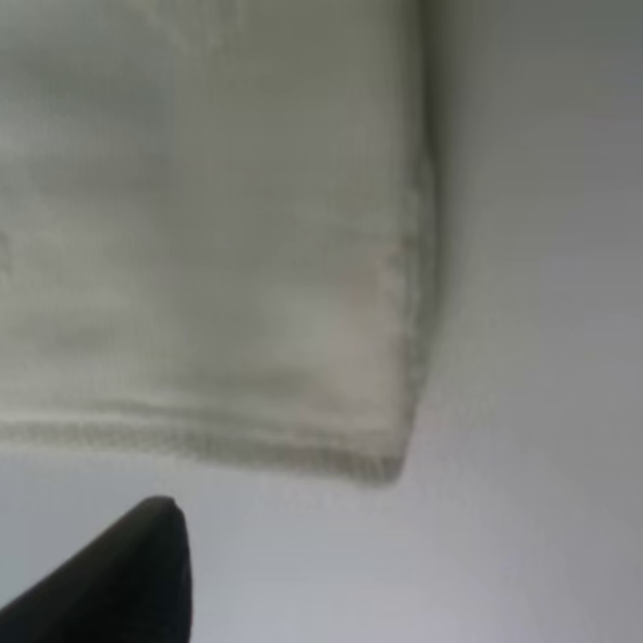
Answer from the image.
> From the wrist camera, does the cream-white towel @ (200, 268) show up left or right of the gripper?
Left.
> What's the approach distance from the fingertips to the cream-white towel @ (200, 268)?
~2.2cm.
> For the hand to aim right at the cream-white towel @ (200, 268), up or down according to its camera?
Up.
